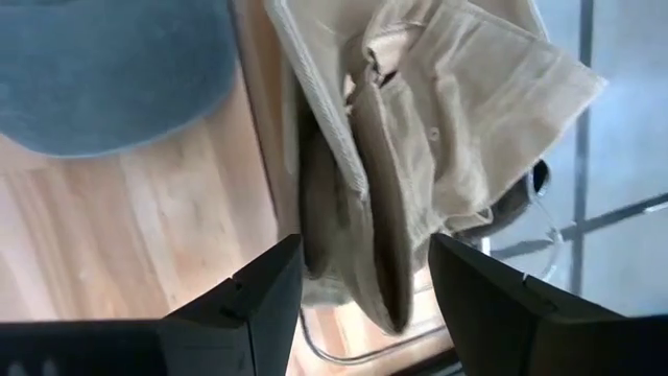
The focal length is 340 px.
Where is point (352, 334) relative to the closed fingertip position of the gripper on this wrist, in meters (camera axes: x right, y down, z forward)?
(0.000, 0.113, 0.195)

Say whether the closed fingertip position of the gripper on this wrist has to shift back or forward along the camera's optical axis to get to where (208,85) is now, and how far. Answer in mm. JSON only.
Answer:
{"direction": "forward", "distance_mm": 102}

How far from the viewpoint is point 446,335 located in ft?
1.13

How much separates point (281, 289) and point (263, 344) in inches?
0.50

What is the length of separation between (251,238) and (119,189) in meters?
0.09

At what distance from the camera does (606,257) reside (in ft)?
5.76

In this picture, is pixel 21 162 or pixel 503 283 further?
pixel 21 162

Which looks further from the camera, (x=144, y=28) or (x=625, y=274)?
(x=625, y=274)

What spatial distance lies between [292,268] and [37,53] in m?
0.18

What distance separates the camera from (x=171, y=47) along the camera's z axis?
0.616 feet

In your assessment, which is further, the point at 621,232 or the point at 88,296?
the point at 621,232

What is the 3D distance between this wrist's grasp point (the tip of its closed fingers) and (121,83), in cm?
16.1

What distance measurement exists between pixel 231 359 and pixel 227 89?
0.677ft

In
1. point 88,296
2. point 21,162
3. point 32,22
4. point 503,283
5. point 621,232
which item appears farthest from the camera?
point 621,232

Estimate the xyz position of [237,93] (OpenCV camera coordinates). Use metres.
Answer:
(-0.071, -0.065, 0.231)

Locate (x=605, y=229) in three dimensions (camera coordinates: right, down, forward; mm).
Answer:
(1347, 207, 1701)

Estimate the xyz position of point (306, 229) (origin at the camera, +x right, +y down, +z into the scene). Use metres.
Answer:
(-0.017, 0.020, 0.164)

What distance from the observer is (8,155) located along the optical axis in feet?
0.64

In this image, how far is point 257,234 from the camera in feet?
0.84

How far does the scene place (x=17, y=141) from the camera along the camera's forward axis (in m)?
0.19

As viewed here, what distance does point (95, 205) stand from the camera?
21.5 centimetres

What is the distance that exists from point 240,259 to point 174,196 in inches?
2.60

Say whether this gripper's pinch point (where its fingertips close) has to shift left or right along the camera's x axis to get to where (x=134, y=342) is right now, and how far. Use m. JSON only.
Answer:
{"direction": "left", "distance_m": 0.032}

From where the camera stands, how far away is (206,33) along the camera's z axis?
0.20 metres

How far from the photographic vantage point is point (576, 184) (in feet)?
5.07

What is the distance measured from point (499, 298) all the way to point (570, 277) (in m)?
2.04

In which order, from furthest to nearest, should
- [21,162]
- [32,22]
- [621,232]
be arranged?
[621,232] > [21,162] > [32,22]
